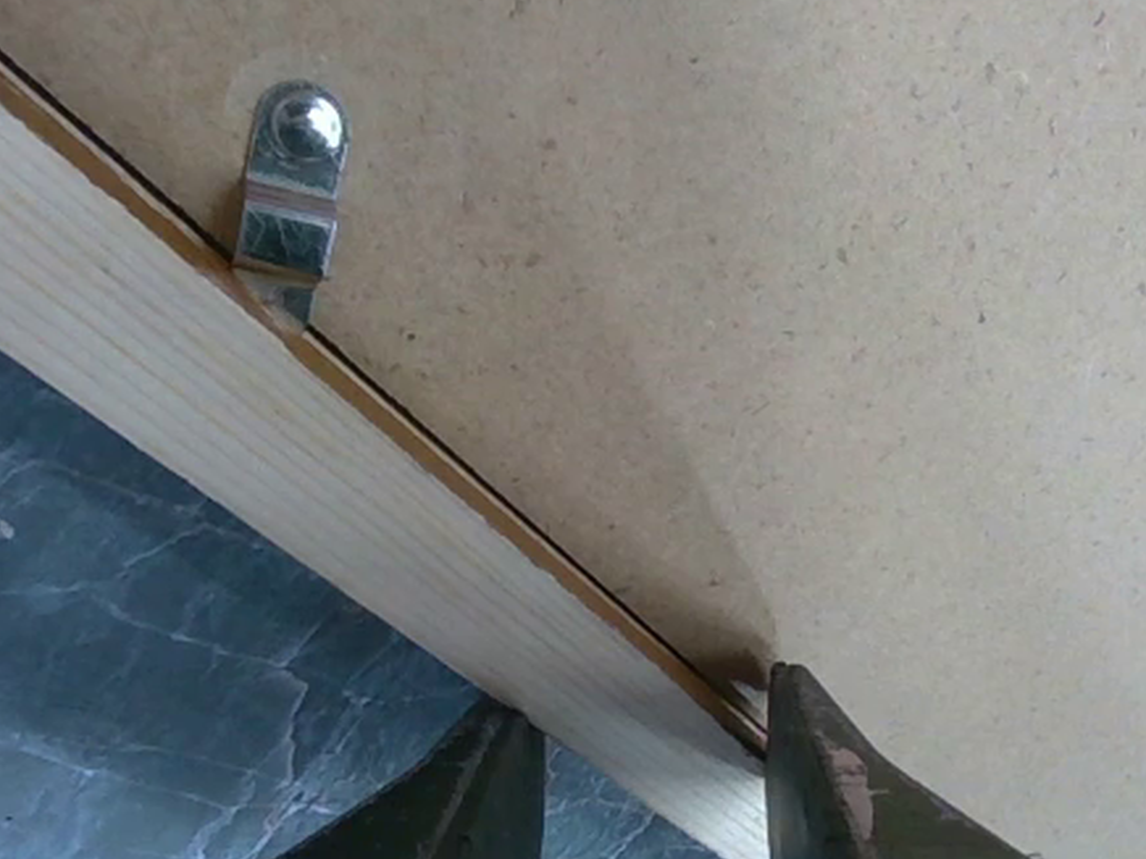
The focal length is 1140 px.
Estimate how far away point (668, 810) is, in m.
0.153
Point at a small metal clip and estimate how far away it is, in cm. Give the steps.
Pixel: (295, 164)
Edge pixels: (274, 304), (307, 83)
Size in pixels = sqrt((307 - 274)^2 + (304 - 83)^2) = 223 px
True size: about 1.9 cm
Depth = focal length * true size / size in pixels = 1140 * 1.9 / 223 = 9.7 cm
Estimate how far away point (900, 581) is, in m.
0.154
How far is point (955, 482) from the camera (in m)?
0.148
